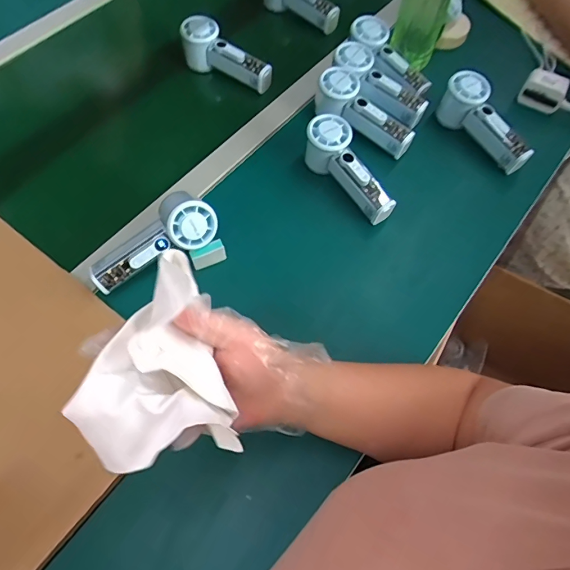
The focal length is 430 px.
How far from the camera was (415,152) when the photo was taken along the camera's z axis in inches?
25.47

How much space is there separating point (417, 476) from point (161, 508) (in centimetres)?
41.6

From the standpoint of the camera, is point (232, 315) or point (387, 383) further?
point (387, 383)

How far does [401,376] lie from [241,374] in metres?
0.164

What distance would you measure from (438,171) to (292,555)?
1.820 feet

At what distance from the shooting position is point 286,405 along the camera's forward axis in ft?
1.096

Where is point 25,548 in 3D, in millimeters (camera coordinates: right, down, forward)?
(-235, 239, 390)

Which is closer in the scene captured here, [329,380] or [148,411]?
[148,411]

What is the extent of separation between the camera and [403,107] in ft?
2.009

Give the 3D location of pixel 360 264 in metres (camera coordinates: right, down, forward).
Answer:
(0.123, -0.034, 0.708)

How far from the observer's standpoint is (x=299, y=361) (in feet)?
1.030

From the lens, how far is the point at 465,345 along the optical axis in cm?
112.9

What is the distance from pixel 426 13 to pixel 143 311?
2.086 ft

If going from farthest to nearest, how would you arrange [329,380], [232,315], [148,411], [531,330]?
[531,330] > [329,380] > [232,315] > [148,411]

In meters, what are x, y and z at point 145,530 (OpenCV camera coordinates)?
(-0.181, 0.319, 0.558)

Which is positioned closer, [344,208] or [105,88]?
[344,208]

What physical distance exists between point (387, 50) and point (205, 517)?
0.715m

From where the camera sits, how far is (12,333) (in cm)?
49.1

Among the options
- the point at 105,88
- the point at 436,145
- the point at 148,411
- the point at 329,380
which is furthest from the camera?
the point at 105,88

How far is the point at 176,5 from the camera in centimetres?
112.7

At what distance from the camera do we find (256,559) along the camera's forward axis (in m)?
0.565

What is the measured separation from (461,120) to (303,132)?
0.237 m

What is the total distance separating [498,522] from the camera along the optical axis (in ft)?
0.764
